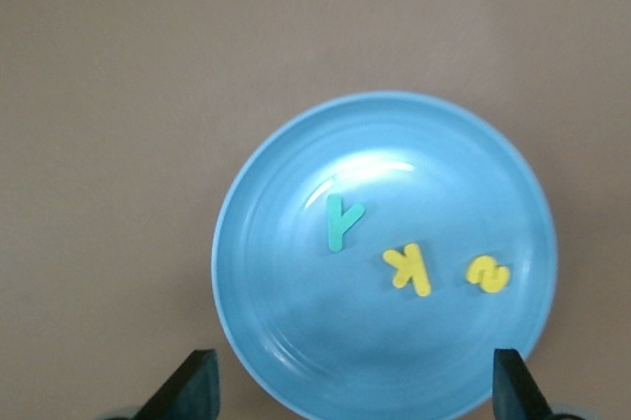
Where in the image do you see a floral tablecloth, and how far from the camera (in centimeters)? not in this picture
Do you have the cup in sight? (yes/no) no
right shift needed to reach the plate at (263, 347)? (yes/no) no
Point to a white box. white box not visible
